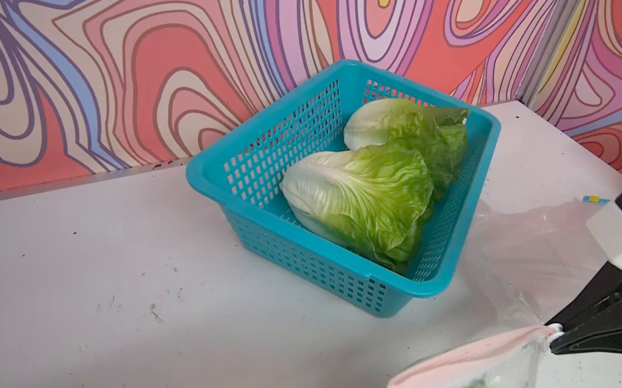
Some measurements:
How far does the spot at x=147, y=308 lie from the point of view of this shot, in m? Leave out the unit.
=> 0.379
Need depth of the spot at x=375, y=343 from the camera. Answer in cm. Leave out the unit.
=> 35.2
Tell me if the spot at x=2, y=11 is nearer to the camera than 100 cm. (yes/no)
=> Yes.
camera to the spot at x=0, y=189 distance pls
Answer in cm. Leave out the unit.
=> 50.4
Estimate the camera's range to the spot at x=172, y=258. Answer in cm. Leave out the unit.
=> 42.4
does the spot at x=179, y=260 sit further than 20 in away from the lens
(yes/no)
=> No.
